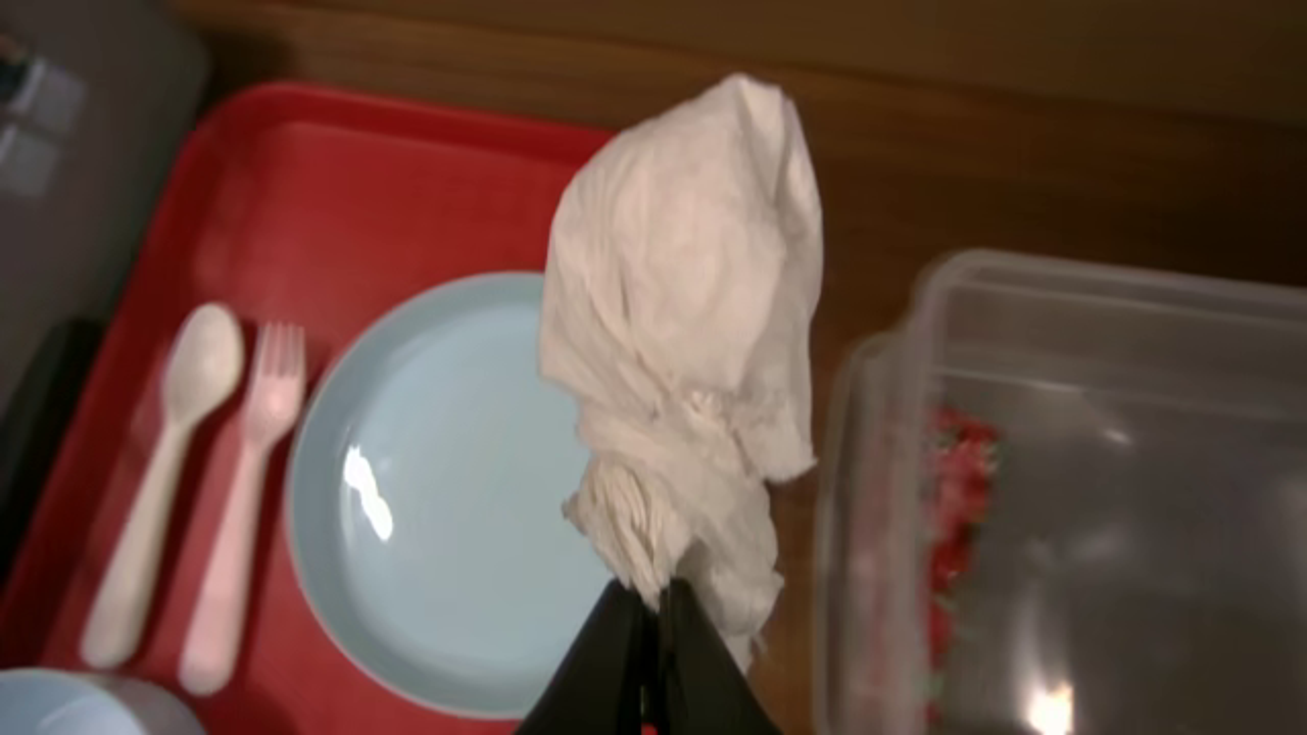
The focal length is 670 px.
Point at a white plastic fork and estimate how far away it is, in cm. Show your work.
Position in the image: (274, 399)
Edge pixels: (201, 696), (291, 325)
Apparent size = sqrt((291 - 201)**2 + (696 - 325)**2) = 382 px
Actual size ~ 15.9 cm
Distance = focal length * actual size / apparent size = 670 * 15.9 / 382 = 27.9 cm
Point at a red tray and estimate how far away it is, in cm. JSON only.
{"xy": [348, 201], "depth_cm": 32.6}
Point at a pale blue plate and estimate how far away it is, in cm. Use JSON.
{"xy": [452, 572], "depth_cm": 28.3}
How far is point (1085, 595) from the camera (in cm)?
28.5
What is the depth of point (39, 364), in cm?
28.3
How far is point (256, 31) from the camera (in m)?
0.356
